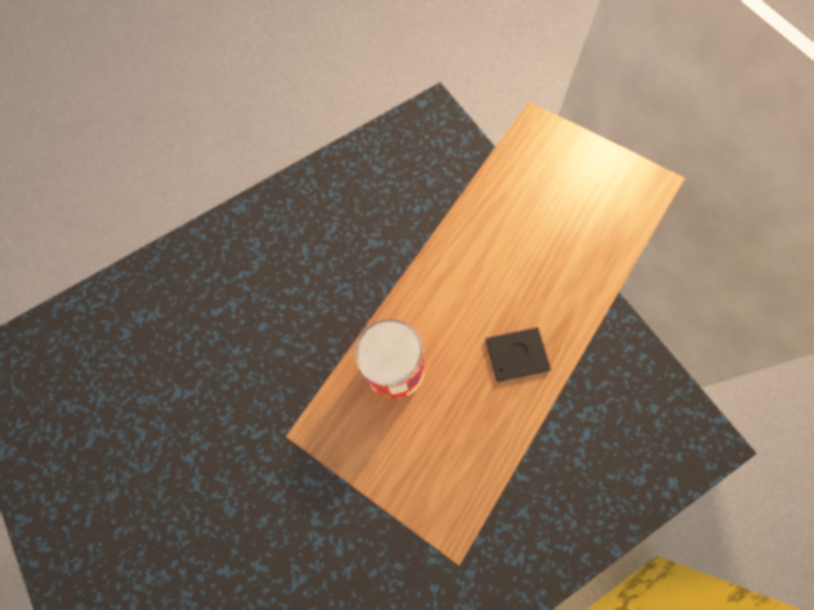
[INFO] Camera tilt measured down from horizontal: 71°
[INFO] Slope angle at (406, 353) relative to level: 0°
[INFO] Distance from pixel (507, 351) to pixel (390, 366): 7.0 inches
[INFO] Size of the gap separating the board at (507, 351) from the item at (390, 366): 3.4 inches
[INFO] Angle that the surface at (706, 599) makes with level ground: 90°
